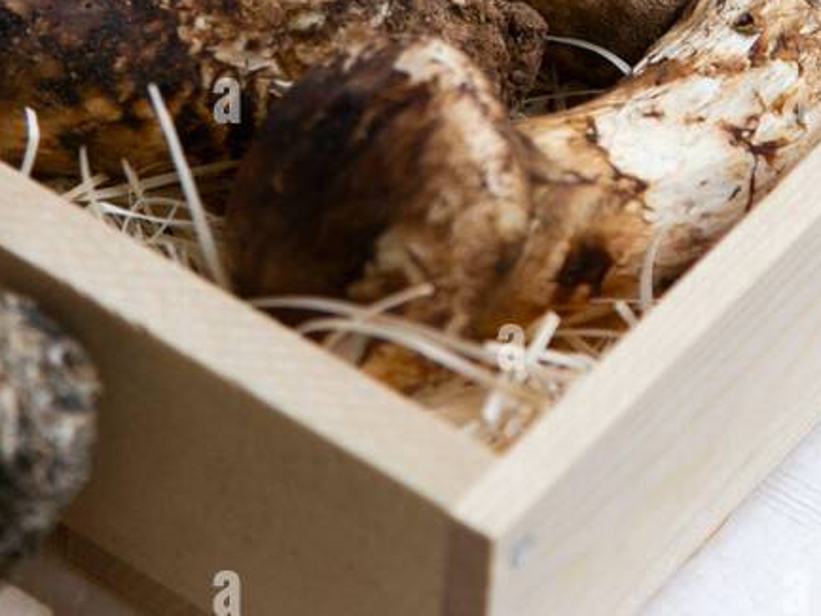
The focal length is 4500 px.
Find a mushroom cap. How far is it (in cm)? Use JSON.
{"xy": [383, 186], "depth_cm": 62.9}
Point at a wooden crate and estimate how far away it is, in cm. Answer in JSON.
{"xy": [717, 349], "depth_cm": 64.4}
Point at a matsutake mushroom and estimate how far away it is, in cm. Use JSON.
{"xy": [110, 21], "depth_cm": 66.8}
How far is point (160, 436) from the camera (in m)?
0.64
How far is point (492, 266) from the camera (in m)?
0.64
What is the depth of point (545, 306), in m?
0.66
